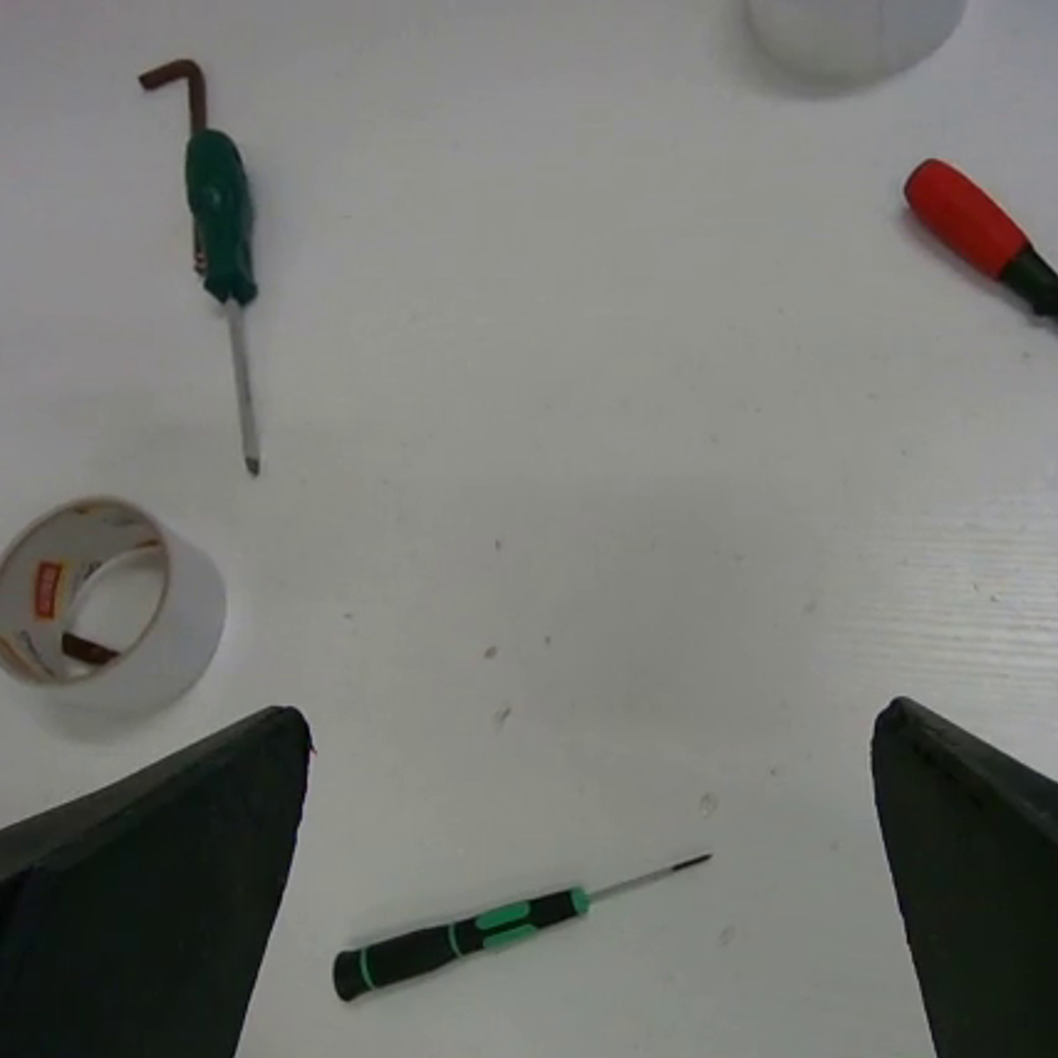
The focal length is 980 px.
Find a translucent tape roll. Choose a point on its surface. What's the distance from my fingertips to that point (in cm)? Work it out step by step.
Where the fingertips would meet: pixel (585, 728), depth: about 14.9 cm
Translucent tape roll: pixel (73, 546), depth: about 43.5 cm
Forward = object depth - fingertip depth = 43.5 - 14.9 = 28.6 cm
Right of the fingertips: about -23.9 cm
Down from the fingertips: about -4.4 cm
Total distance = sqrt(forward^2 + right^2 + down^2) = sqrt(28.6^2 + (-23.9)^2 + (-4.4)^2) = 37.5 cm
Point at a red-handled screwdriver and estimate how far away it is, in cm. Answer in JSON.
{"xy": [947, 199], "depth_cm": 38.4}
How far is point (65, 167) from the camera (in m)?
0.563
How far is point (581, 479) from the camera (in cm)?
41.1
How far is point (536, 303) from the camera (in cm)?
44.4
